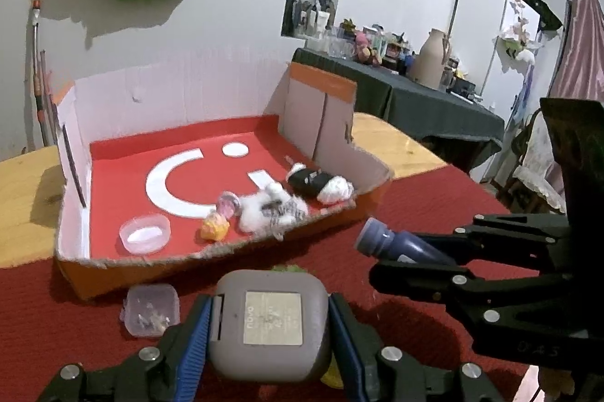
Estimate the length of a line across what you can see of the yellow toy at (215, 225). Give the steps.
Physical size: about 2.2 cm
Edges: (207, 241), (221, 216)
Apparent size = sqrt((221 - 207)^2 + (241 - 216)^2) = 29 px
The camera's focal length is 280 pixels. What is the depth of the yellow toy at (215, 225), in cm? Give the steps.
Distance from the camera = focal length * physical size / apparent size = 280 * 2.2 / 29 = 21.2 cm
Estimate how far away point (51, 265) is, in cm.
18.2
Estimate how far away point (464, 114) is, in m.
1.02
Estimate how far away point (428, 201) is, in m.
0.32
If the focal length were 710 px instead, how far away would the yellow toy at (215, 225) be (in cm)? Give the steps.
Distance from the camera = focal length * physical size / apparent size = 710 * 2.2 / 29 = 53.9 cm
